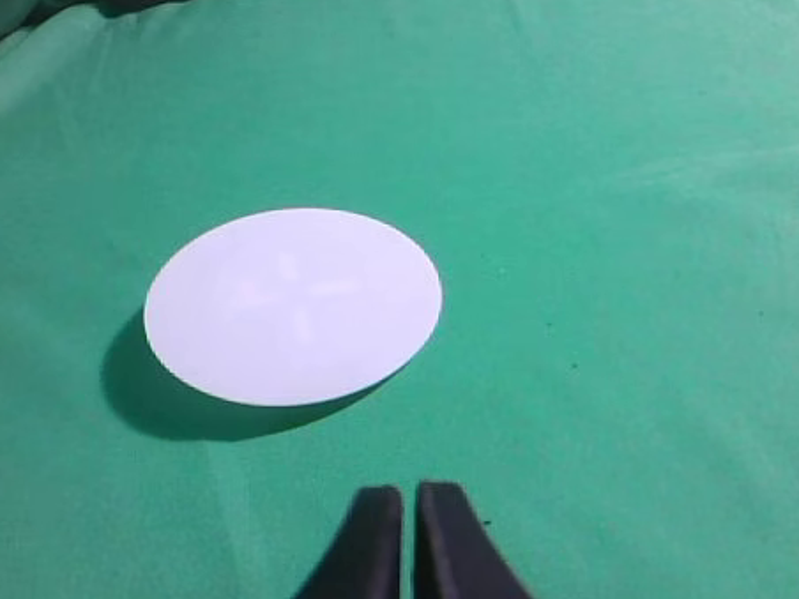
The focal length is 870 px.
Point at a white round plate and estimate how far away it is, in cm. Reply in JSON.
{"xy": [294, 306], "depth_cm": 34.4}
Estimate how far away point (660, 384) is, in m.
0.29
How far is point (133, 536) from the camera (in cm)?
27.9
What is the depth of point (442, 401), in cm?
30.1
